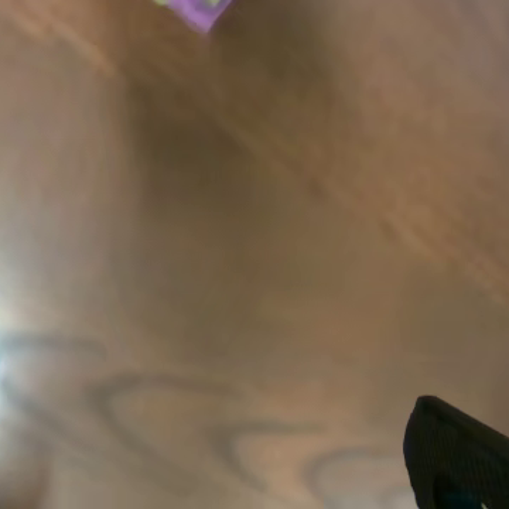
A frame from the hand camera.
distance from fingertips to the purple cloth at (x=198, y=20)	32cm.
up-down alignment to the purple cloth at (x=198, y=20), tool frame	8cm up.
